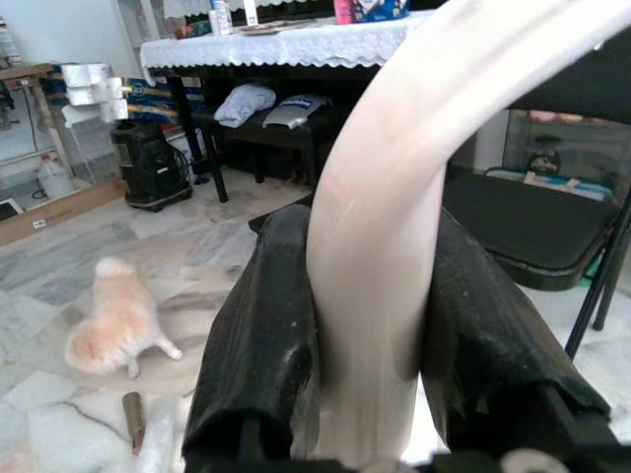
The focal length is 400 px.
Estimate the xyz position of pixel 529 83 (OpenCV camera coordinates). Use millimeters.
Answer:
(37, -26, 69)

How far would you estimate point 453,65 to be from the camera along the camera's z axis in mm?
70

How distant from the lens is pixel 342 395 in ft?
0.238

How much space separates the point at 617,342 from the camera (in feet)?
3.325

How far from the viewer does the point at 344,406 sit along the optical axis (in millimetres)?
74

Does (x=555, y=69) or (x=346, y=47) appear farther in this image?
(x=346, y=47)

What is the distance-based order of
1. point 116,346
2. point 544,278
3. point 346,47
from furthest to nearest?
point 346,47
point 116,346
point 544,278

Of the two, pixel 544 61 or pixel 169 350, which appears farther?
pixel 169 350

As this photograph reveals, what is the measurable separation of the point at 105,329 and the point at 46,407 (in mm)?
271

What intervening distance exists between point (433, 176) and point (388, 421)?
0.049 metres

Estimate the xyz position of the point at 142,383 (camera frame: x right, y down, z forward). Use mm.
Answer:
(-460, 406, 1019)

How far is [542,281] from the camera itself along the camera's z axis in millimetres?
702

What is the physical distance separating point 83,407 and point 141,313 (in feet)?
0.883

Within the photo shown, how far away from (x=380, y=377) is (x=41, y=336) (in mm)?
1460

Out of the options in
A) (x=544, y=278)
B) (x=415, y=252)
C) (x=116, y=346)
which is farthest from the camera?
(x=116, y=346)

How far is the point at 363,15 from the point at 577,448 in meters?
1.312

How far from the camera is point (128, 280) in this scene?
106.6cm

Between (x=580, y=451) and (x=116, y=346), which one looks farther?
(x=116, y=346)

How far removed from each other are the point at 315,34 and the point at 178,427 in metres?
1.171

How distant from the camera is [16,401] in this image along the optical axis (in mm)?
1005

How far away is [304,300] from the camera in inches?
2.45

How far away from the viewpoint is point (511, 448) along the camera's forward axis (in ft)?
0.241

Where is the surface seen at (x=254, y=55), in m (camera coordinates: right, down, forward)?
(-0.227, -0.626, 1.409)
